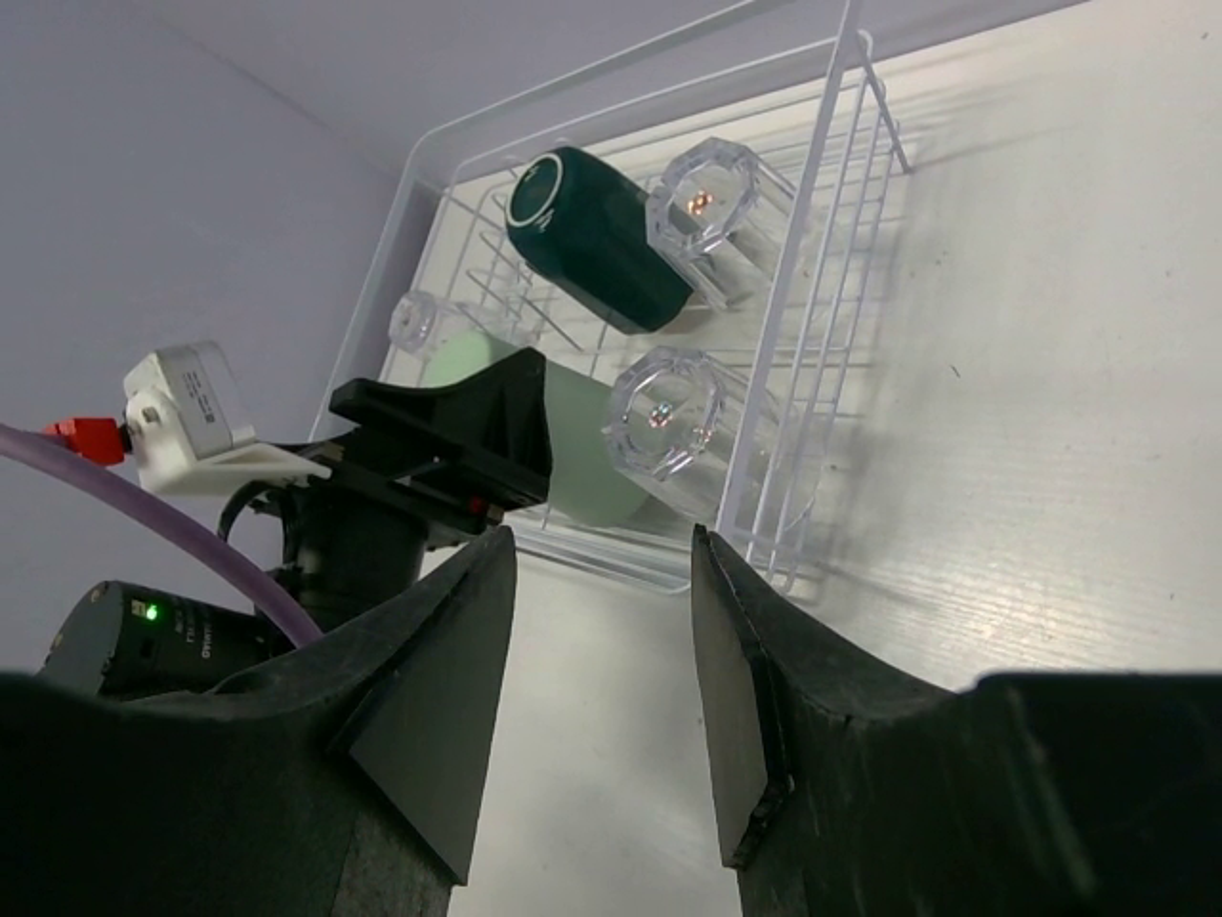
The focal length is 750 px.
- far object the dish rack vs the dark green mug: The dish rack.
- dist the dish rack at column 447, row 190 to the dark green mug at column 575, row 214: 45.5 centimetres.
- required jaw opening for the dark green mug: 7.6 centimetres.
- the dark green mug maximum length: 12.3 centimetres.
